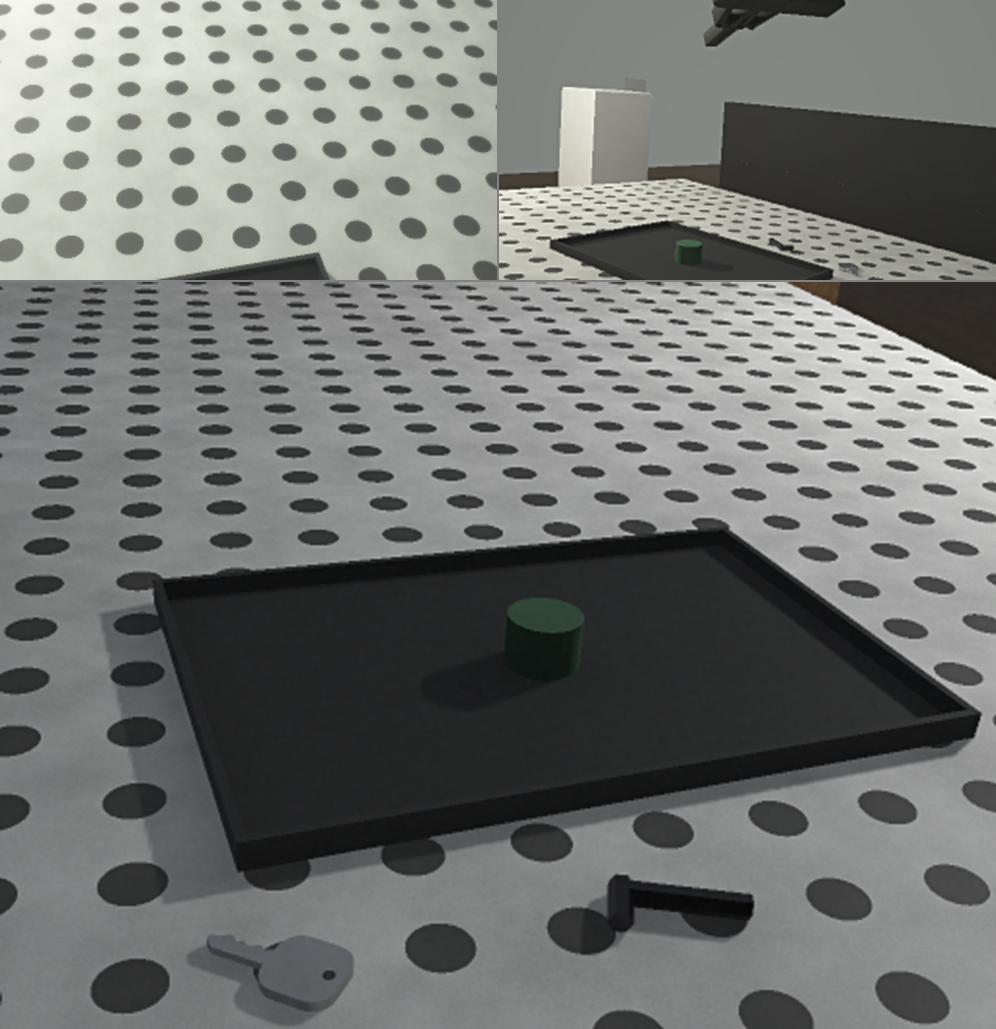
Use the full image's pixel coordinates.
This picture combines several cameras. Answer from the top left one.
Q: What's the z-distance of the point at (483, 249) from the camera?
A: About 53.7 cm.
Q: Tell me the distance from the camera to the point at (158, 250).
A: Close to 51.2 cm.
Q: I want to know how far the point at (424, 224) is from the camera.
A: Roughly 55.0 cm from the viewpoint.
